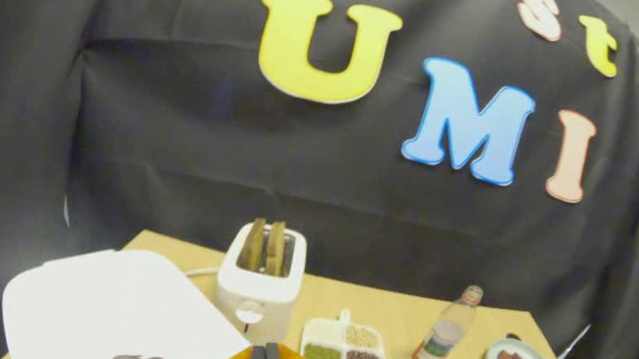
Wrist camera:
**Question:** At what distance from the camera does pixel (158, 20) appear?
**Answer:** 0.703 m.

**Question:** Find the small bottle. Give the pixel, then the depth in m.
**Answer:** (447, 331), 0.486 m

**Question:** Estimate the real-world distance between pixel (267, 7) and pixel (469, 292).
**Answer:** I get 0.852 m.

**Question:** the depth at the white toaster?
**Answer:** Looks like 0.474 m.

